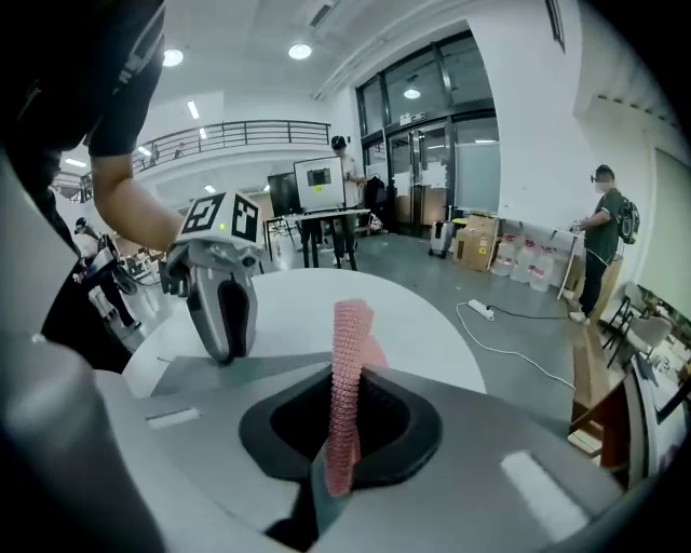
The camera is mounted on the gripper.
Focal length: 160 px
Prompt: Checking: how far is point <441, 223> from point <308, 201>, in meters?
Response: ~1.98 m.

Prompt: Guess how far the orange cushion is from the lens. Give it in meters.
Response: Not in this picture.

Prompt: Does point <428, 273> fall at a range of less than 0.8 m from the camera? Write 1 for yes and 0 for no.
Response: 0

